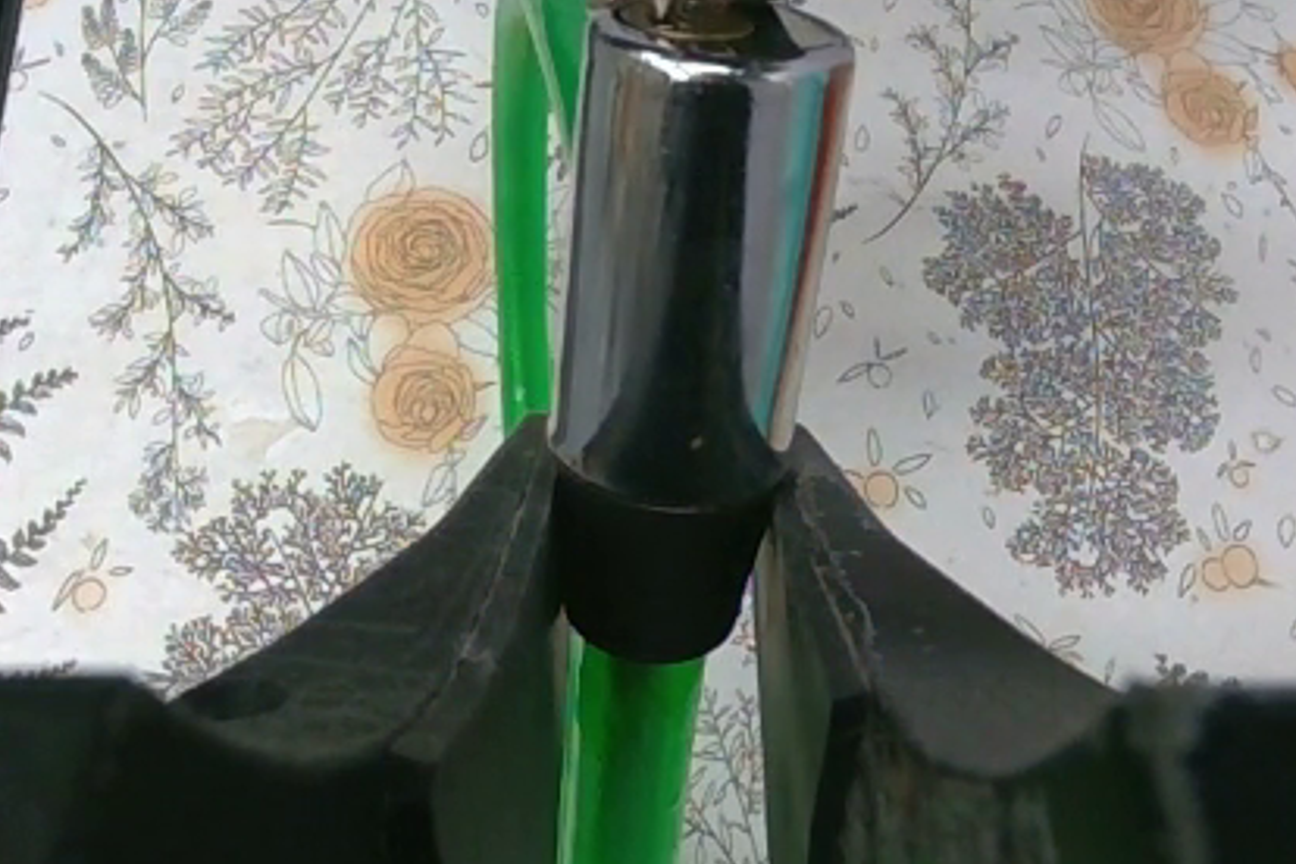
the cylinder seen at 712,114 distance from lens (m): 0.100
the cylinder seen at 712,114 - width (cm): 2.0
